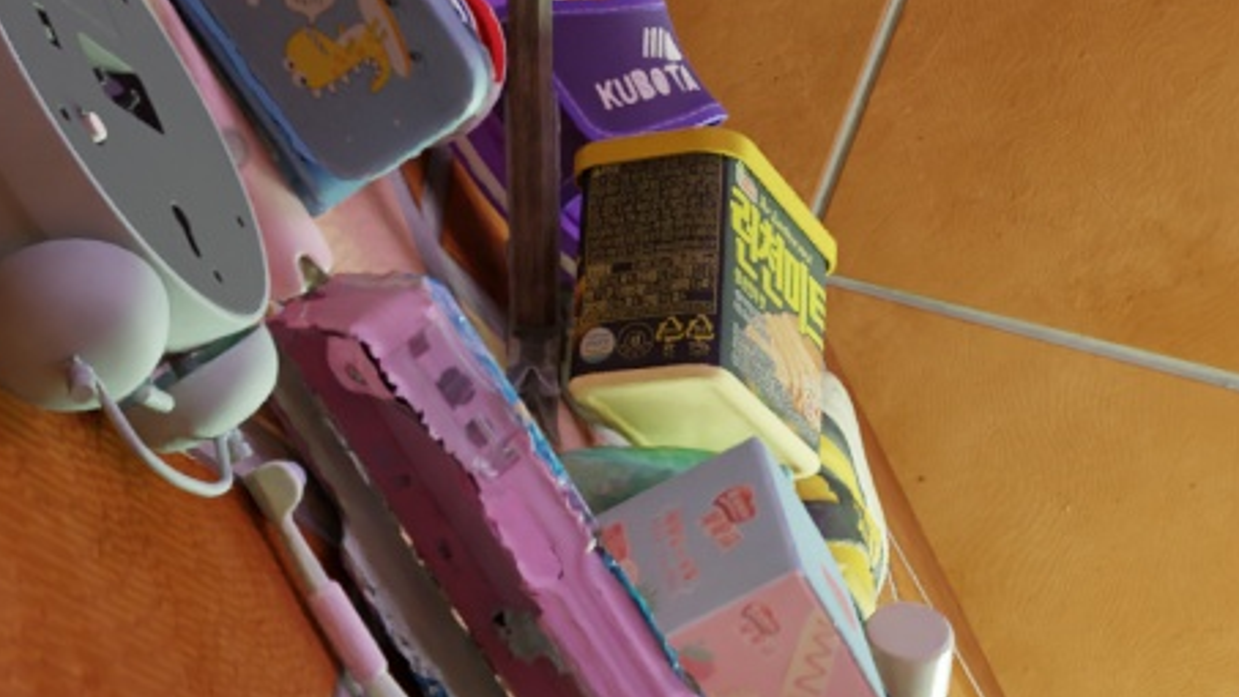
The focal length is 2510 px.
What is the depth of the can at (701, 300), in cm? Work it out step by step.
Opposite edges: (707, 127), (707, 451)
True size ~ 12.9 cm
Size in pixels = 451 - 127 = 324 px
Depth = focal length * true size / size in pixels = 2510 * 12.9 / 324 = 99.9 cm
